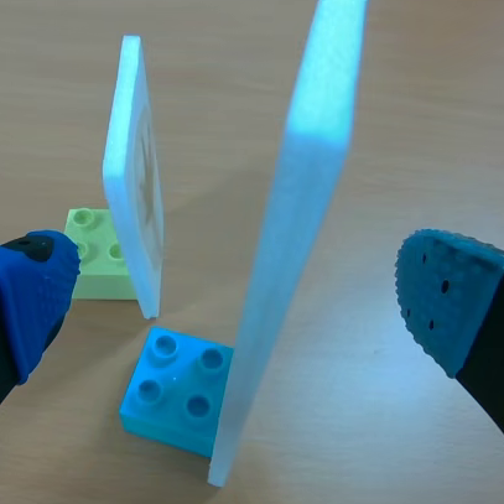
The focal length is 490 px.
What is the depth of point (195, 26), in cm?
31.8
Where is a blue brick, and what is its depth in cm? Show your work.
Pixel: (166, 388)
Endpoints: (162, 443), (192, 335)
Size in the image = √((192 - 162)² + (443 - 335)²) = 112 px
Real size ≈ 3.6 cm
Depth = focal length · real size / size in the image = 490 · 3.6 / 112 = 15.8 cm
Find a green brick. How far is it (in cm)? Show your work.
Pixel: (93, 250)
Endpoints: (93, 210), (104, 298)
Size in the image = √((104 - 93)² + (298 - 210)²) = 89 px
Real size ≈ 3.5 cm
Depth = focal length · real size / size in the image = 490 · 3.5 / 89 = 19.3 cm
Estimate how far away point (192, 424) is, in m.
0.147
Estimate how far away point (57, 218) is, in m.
0.221
